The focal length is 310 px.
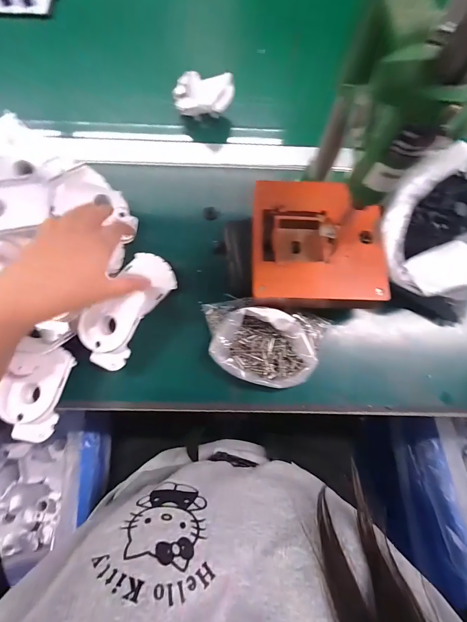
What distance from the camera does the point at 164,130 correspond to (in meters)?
0.503

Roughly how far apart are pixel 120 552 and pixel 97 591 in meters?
0.024

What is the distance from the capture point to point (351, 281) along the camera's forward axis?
0.347 meters

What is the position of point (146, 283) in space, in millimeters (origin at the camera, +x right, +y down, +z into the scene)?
(-85, -28, 301)

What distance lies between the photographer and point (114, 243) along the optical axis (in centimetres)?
28.4

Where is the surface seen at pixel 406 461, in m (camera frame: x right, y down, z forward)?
(0.313, 0.270, 0.558)

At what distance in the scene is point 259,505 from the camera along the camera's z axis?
0.940ft

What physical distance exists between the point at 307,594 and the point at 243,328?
0.245 m

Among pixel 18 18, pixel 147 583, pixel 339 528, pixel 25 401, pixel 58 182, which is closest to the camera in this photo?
pixel 147 583

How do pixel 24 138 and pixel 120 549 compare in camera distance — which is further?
pixel 24 138

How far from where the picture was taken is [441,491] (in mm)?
480

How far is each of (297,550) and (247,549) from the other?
3.9cm

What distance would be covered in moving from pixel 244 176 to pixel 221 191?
0.039m

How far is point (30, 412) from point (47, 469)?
0.357 m

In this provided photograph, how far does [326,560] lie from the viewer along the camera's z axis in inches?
9.21

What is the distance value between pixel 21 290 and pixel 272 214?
26.6cm

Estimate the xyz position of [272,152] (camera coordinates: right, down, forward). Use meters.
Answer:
(0.068, -0.273, 0.513)

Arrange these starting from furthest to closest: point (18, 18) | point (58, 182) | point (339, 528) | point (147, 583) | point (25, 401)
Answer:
point (18, 18)
point (58, 182)
point (25, 401)
point (339, 528)
point (147, 583)

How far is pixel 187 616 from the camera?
202 mm

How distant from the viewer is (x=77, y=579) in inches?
8.08

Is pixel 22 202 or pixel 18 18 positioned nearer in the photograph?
pixel 22 202

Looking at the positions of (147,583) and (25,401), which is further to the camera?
(25,401)

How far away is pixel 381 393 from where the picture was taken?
38.2 centimetres
